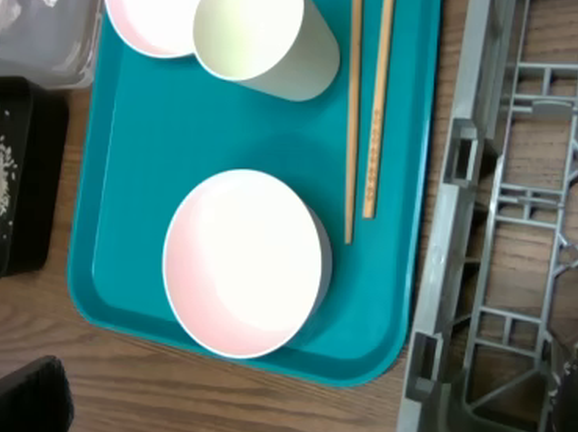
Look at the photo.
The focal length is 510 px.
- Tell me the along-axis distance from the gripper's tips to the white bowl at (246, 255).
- 0.244m forward.
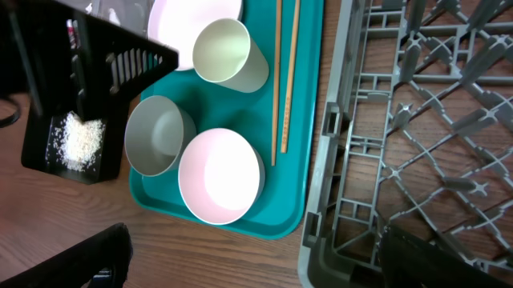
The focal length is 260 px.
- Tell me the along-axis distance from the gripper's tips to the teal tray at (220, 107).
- 0.305m forward.
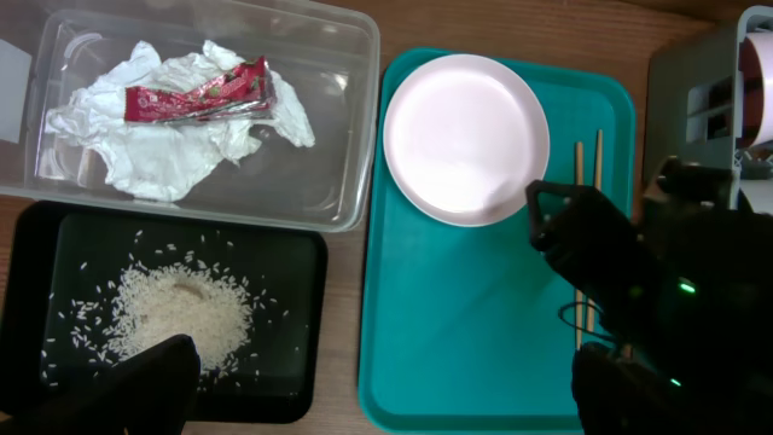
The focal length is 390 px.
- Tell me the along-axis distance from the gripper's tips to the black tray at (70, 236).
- 0.259m forward.
